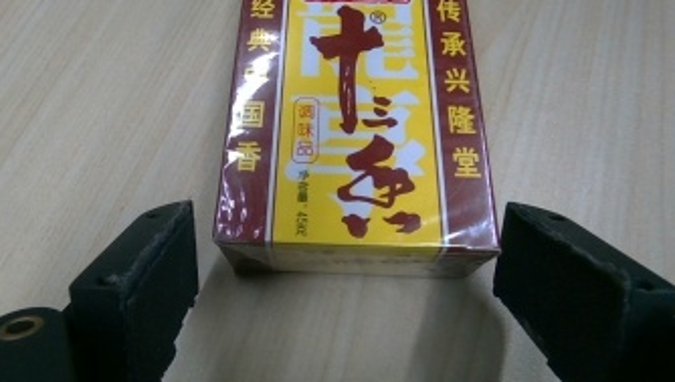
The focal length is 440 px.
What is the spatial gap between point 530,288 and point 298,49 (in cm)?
7.4

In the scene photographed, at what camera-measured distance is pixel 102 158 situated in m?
0.121

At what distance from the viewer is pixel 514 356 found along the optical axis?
0.107m

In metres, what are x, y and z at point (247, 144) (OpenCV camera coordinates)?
(-0.020, -0.010, 0.097)

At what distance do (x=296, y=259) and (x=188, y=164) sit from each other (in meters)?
0.046

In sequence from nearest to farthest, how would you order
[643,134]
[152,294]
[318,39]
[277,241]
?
[152,294] < [277,241] < [318,39] < [643,134]

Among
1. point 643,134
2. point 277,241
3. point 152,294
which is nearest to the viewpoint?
point 152,294

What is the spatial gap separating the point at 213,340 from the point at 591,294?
3.14 inches

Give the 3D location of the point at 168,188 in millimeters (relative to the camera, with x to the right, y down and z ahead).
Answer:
(-47, -1, 118)

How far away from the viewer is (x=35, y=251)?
109 mm

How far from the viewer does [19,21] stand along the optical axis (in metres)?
0.139

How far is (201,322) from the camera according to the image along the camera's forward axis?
0.105m

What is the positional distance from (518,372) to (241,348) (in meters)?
0.066

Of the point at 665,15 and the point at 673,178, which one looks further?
the point at 665,15

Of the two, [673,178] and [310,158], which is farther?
[673,178]

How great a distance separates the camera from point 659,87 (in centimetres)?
14.1

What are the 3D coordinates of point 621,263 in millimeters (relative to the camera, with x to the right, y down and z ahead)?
(43, 11, 68)

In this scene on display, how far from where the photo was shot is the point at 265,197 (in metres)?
0.092

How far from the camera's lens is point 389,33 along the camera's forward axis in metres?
0.111

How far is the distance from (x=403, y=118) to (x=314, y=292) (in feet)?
0.156

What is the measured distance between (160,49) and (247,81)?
52 mm

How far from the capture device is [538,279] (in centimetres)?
8.2

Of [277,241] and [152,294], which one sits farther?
[277,241]
